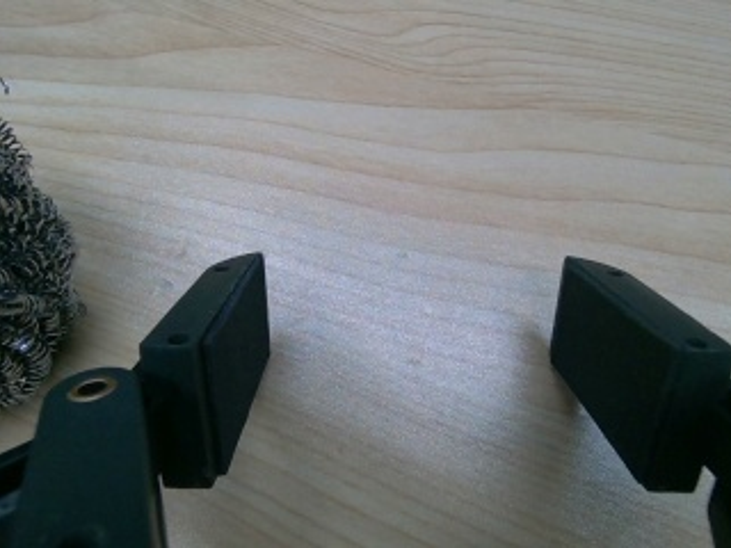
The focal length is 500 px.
Out of the surface at [617, 62] and the surface at [197, 384], which is closer in?
surface at [197, 384]
Taking depth into account, what's the distance between the surface at [405, 450] and the surface at [503, 432]? (Unit: cm) Number only.
2.0
Depth to the surface at [405, 450], please. (Unit: cm) Number only.
9.6
